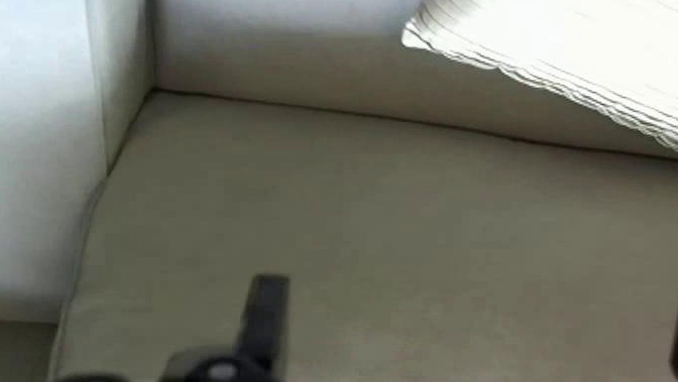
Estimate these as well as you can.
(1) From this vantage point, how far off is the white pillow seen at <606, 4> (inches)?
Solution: About 25.5 in.
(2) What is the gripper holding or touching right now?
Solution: The gripper doesn't appear to be holding anything.
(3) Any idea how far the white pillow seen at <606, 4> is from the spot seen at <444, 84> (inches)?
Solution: About 9.2 in.
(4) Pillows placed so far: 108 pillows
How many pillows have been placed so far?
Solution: So far, 108 pillows have been placed.
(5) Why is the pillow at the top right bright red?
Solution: It's not red; it's white.
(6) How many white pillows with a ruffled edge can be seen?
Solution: Just one.
